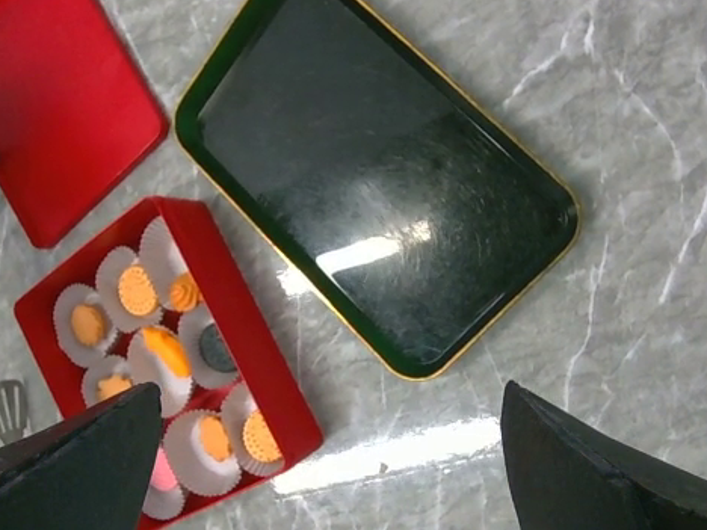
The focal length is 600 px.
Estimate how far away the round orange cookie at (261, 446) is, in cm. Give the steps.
True size: about 4.2 cm
Opposite edges: (248, 419), (270, 462)
Apparent size = sqrt((270 - 248)^2 + (462 - 419)^2) = 48 px
Distance = focal length * true size / apparent size = 600 * 4.2 / 48 = 52.5 cm
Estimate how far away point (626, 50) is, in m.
0.390
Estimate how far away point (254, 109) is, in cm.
49.3
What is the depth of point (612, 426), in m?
0.422
